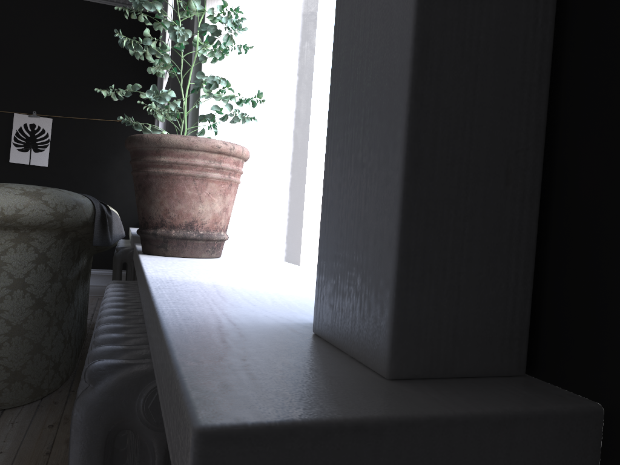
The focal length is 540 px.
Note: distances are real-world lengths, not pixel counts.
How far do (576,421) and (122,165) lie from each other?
22.3 feet

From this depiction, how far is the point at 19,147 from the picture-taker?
621 cm

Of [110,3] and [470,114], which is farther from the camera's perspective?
[110,3]

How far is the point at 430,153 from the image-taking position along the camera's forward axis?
1.37 ft

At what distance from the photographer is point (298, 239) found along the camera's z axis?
2.16 m

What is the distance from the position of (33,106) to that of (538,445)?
23.0ft

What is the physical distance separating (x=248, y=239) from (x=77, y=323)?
1967mm

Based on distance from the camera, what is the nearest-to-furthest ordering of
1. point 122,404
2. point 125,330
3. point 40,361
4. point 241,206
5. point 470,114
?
point 470,114, point 122,404, point 125,330, point 241,206, point 40,361

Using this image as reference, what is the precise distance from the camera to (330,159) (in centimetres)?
56

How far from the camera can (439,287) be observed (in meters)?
0.43

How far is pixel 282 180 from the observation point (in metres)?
2.13

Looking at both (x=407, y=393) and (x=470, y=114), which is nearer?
(x=407, y=393)

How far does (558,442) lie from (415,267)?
0.52ft

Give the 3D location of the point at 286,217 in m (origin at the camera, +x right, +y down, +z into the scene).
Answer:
(-0.09, -0.10, 2.14)

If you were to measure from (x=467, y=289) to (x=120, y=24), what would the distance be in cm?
708

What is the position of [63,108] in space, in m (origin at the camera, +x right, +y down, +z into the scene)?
(-2.92, -1.60, 6.36)

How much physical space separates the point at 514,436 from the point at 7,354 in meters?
2.88

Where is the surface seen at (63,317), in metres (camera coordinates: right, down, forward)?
(-1.40, 0.42, 3.06)

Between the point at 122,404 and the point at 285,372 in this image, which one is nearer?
the point at 285,372

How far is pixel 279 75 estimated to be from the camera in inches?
82.8

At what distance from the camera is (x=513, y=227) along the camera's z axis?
0.45m

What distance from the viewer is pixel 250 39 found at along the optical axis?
2059mm

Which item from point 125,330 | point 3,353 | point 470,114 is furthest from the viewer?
point 3,353
